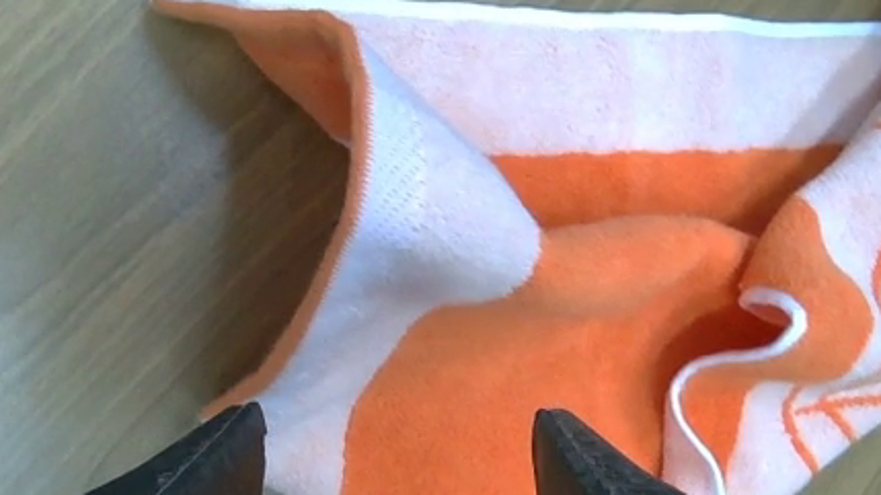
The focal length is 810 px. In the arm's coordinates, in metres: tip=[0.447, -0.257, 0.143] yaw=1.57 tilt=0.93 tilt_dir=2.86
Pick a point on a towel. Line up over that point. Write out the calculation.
Towel: pixel (713, 235)
Where the gripper would land: (310, 392)
Error right in the image ≈ 0.142 m
Error up in the image ≈ 0.048 m
Image right, in the arm's axes = (cos(yaw), sin(yaw)) = (cos(1.57), sin(1.57)) = (0.001, 1.000)
Image up, in the arm's axes = (-sin(yaw), cos(yaw)) = (-1.000, 0.001)
Move = error right × image right + error up × image up = 0.142 × (0.001, 1.000) + 0.048 × (-1.000, 0.001) = (-0.048, 0.142) m
New position = tip + move = (0.447, -0.257) + (-0.048, 0.142) = (0.399, -0.115) m
Length of the move = √((-0.048)² + 0.142²) = 0.150 m
Lined up to begin with (within 0.02 m)? 0.150 ≥ 0.02, so no
